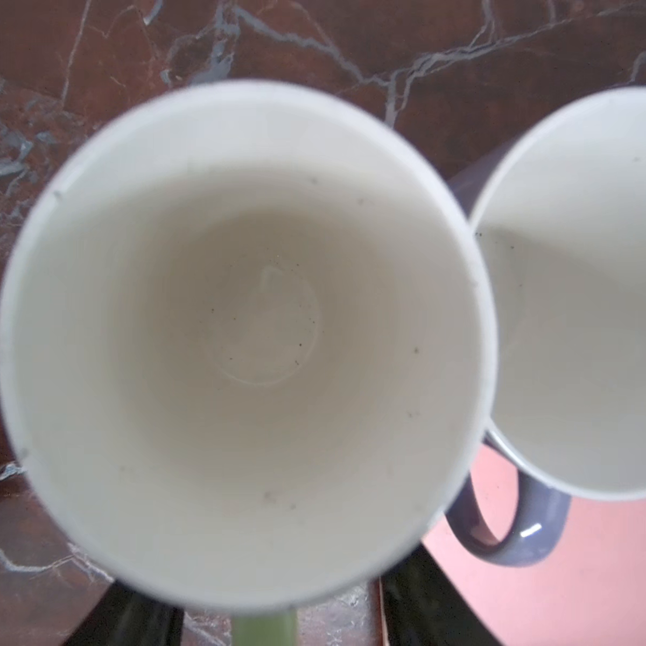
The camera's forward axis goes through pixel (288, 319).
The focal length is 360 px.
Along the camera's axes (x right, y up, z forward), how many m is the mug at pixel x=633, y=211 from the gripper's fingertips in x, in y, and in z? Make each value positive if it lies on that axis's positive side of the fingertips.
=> 0.099, 0.080, 0.009
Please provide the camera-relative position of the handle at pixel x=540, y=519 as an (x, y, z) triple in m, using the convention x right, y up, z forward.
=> 0.068, -0.050, 0.098
